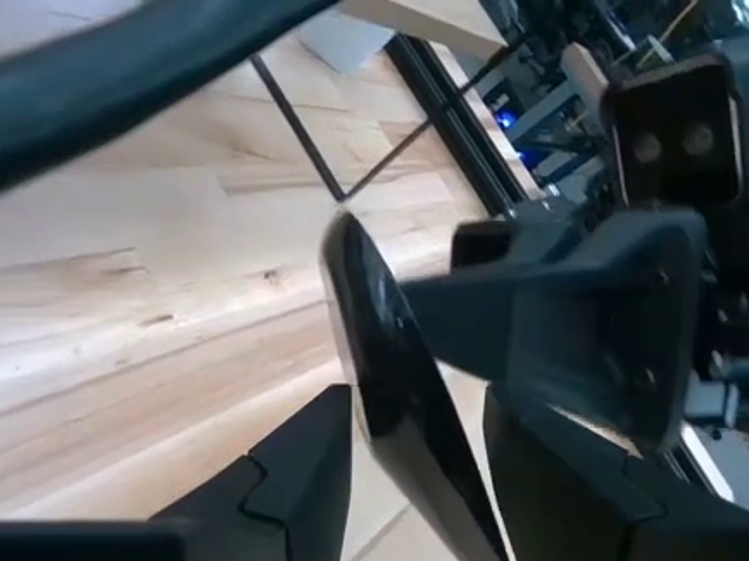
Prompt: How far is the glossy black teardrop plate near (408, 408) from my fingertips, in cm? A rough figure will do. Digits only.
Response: 1

